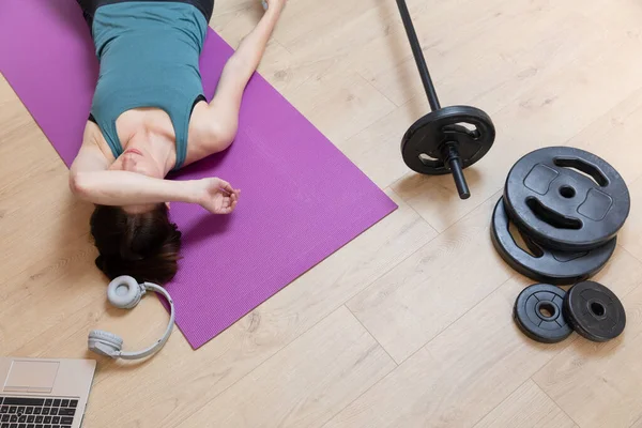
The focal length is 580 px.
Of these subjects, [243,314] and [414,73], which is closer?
[243,314]

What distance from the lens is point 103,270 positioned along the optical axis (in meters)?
1.24

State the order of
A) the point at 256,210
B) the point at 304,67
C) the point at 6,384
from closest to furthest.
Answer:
the point at 6,384, the point at 256,210, the point at 304,67

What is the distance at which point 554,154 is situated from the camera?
1278 mm

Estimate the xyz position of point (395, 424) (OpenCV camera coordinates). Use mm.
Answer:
(138, 390, 1069)

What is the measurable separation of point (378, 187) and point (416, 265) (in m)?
0.22

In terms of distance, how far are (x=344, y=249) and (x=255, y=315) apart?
0.79 ft

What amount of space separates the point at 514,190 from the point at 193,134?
0.73 m

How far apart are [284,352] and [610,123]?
3.23 feet

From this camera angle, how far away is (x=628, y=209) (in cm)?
119

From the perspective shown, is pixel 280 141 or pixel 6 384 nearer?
pixel 6 384

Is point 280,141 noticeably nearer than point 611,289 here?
No

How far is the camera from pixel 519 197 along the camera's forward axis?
1228 millimetres

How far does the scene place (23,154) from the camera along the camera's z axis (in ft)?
4.75

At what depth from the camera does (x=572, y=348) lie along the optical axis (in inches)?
44.5

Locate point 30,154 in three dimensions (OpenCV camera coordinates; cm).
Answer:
(-73, -15, 145)

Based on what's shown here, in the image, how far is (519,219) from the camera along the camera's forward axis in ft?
3.96

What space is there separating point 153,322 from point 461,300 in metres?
0.64

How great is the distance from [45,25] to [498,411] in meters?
1.56

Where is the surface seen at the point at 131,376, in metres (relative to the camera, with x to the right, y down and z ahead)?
(-0.37, 0.32, 1.13)

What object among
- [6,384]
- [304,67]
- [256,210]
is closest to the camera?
[6,384]

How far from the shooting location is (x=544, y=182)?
123 cm

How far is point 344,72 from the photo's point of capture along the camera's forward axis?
1.57 metres
